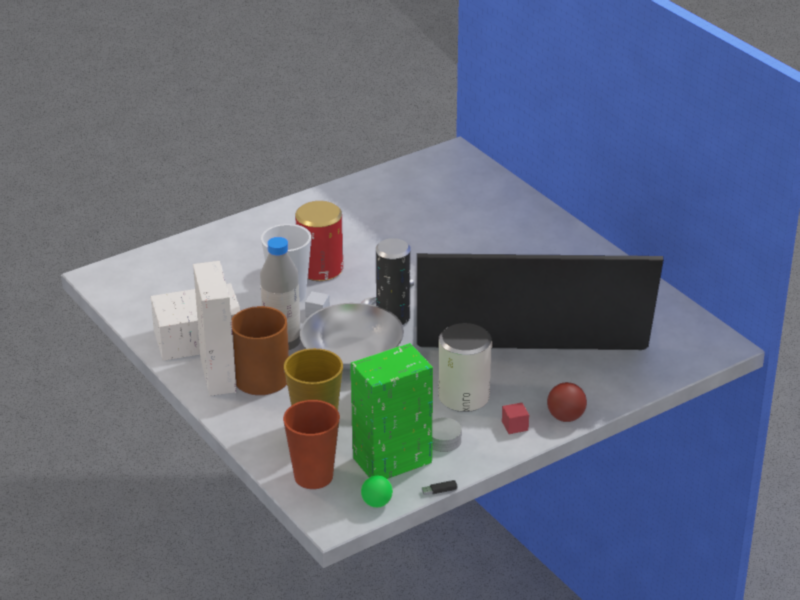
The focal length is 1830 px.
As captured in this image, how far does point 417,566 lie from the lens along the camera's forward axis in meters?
3.540

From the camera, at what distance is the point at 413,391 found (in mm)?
2452

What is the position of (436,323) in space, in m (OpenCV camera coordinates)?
(0.054, 0.035, 2.714)

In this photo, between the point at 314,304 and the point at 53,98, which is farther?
the point at 53,98

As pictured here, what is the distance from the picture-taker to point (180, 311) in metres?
2.733

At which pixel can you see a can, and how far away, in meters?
(323, 238), 2.861 meters

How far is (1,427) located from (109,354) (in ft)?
1.066

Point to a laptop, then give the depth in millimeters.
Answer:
[540, 299], 2660 millimeters

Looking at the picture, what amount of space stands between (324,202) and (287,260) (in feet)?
0.769

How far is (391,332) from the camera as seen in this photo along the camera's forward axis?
108.76 inches

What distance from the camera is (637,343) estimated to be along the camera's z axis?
9.003 ft

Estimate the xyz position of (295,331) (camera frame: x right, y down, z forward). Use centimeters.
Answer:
(-15.7, 4.7, 275.0)

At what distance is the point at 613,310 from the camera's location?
105.43 inches

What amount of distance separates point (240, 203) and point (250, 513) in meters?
1.177

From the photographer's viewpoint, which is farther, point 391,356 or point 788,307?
point 788,307

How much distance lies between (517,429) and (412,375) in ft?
0.760

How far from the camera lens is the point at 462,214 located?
307.3 centimetres

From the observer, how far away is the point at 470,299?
104.88 inches
